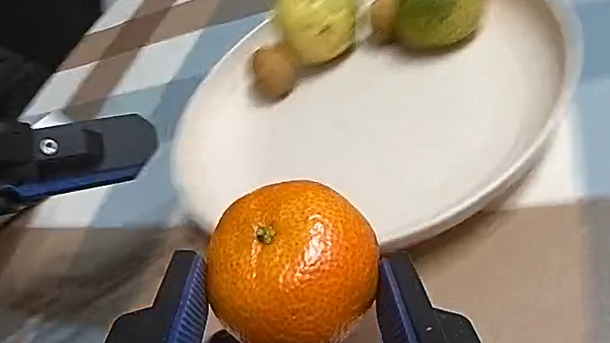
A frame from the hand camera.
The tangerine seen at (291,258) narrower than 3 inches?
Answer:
yes
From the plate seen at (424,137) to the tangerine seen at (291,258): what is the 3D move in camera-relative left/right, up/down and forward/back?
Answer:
left by 2.3 inches, down by 1.0 inches, back by 4.9 inches
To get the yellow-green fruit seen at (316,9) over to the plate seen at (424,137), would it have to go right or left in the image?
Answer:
right
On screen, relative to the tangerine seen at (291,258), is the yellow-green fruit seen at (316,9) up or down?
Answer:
up
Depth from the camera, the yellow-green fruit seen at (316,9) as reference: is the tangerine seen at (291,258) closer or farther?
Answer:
closer
